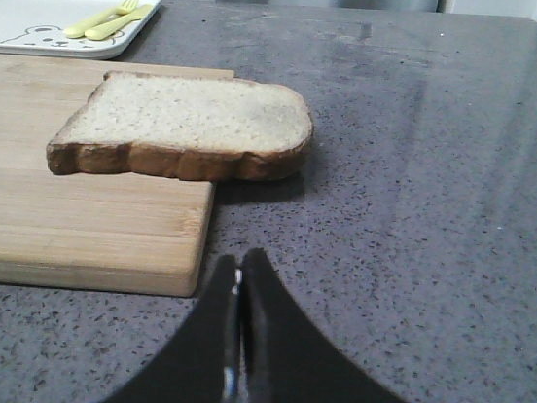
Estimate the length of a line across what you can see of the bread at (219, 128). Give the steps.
True size: about 13.6 cm
Opposite edges: (66, 122), (312, 133)
Size in pixels = sqrt((312 - 66)^2 + (133 - 122)^2) = 246 px
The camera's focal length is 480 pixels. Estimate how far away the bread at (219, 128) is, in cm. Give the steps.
Distance from the camera = focal length * true size / size in pixels = 480 * 13.6 / 246 = 26.5 cm
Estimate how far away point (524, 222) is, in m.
0.258
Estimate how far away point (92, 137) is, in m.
0.250
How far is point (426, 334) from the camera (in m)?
0.190
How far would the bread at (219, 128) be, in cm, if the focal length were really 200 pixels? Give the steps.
Distance from the camera = focal length * true size / size in pixels = 200 * 13.6 / 246 = 11.1 cm
